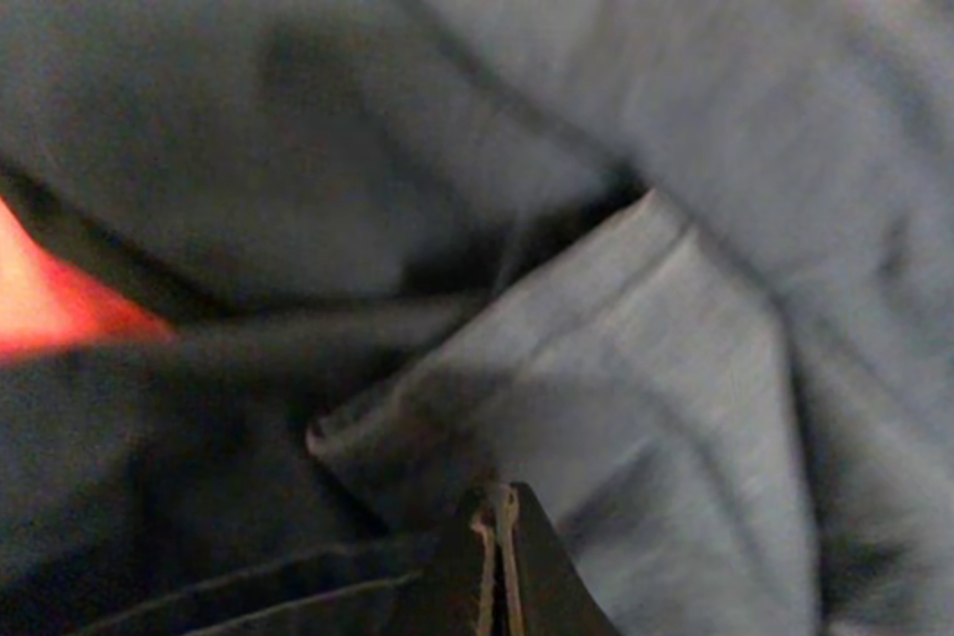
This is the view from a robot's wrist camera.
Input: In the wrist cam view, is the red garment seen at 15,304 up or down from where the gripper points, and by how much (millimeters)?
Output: up 18
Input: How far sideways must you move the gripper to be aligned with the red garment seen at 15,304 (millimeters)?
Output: left 114
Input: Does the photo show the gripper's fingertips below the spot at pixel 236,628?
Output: no
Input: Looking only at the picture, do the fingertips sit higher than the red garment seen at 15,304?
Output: no
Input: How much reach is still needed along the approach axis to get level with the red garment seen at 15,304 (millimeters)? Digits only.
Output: 53
